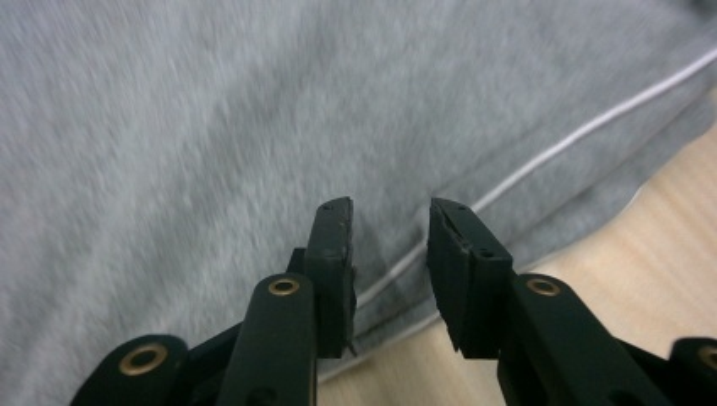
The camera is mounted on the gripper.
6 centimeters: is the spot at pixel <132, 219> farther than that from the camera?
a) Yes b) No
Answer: a
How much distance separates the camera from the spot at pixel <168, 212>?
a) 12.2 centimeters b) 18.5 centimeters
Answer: a
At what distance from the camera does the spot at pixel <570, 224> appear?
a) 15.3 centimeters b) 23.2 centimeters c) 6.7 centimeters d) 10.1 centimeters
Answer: d
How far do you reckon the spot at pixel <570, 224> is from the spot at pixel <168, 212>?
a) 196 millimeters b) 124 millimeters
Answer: b
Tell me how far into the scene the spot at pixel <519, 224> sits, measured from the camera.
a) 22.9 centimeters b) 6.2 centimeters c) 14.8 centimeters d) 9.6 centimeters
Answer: d
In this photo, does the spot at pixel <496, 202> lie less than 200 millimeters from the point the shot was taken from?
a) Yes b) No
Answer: a
